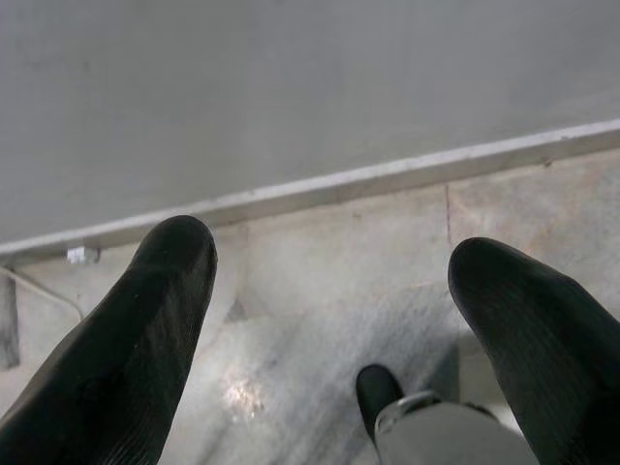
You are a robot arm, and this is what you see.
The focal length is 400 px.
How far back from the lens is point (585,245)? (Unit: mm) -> approximately 673 mm
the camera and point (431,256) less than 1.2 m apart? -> yes
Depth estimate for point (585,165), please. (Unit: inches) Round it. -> approximately 28 in
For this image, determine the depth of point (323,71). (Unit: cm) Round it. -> approximately 40 cm
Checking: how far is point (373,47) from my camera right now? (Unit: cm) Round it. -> approximately 38 cm
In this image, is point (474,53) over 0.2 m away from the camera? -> yes
